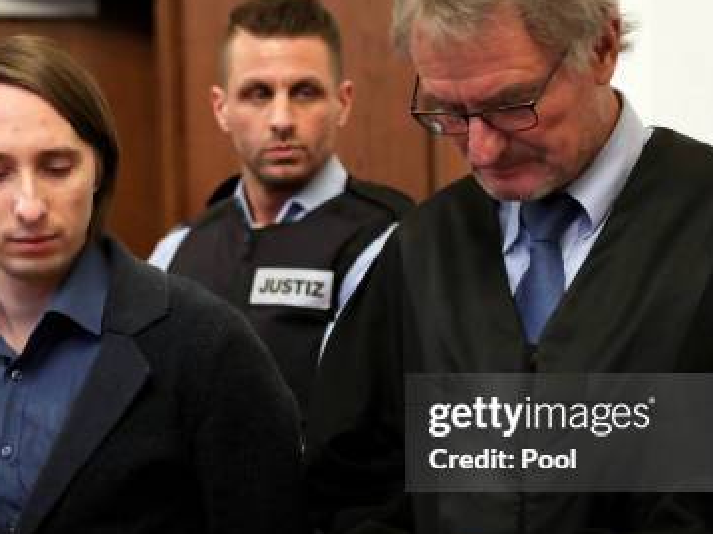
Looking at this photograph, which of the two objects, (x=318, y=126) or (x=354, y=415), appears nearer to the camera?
(x=354, y=415)

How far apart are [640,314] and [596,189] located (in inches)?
7.0

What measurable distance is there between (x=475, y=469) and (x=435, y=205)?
1.20ft

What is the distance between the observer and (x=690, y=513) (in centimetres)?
136

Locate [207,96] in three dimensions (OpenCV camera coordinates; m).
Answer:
(-0.45, -0.51, 3.92)

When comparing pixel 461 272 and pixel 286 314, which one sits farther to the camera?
pixel 286 314

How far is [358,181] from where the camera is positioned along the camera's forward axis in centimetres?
269

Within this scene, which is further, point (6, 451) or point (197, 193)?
point (197, 193)

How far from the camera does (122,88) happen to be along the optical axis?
4.29m

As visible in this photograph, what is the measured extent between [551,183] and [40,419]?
2.27 feet

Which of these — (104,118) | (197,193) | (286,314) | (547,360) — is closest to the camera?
(547,360)

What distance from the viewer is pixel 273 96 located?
103 inches

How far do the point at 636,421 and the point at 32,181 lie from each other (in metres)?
0.79

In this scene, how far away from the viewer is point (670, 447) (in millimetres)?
1401

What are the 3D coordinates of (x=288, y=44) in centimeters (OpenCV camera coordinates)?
(-14, -45, 264)

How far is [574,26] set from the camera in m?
1.46

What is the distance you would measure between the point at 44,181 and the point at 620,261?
717mm

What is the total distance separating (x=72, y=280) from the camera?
5.52 feet

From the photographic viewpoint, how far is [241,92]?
263 centimetres

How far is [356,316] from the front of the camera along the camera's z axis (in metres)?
1.67

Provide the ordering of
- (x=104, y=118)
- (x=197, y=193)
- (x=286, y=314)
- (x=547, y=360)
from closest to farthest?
(x=547, y=360) < (x=104, y=118) < (x=286, y=314) < (x=197, y=193)

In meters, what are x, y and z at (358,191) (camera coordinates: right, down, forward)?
(0.00, -0.15, 2.63)

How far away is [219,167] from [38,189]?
7.62 feet
